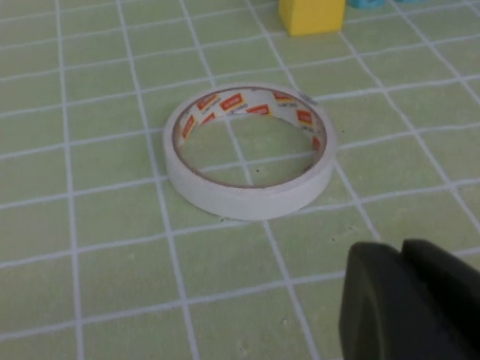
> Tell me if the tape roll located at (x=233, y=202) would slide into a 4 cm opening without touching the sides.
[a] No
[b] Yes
[a]
